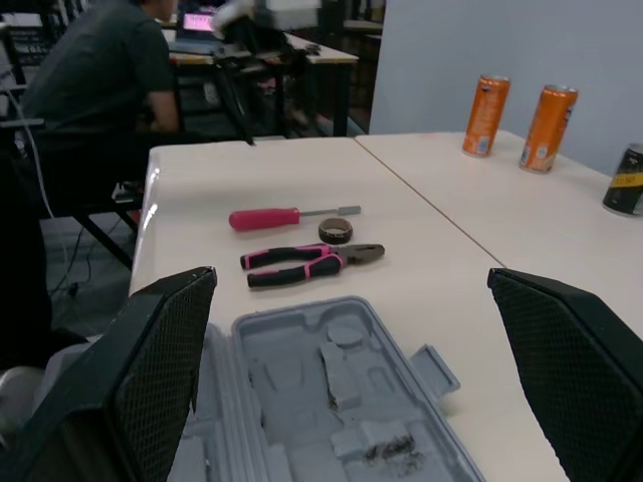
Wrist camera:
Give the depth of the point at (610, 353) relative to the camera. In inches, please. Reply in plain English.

Around 2.5 inches.

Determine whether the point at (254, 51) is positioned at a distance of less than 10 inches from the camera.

No.

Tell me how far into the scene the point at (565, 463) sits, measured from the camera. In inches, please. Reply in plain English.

Its depth is about 2.9 inches.

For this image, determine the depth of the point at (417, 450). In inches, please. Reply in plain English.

It's roughly 9.3 inches from the lens.

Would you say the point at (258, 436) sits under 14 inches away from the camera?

Yes.

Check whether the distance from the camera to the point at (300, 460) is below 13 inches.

Yes.

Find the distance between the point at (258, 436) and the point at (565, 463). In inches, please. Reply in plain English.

8.0 inches

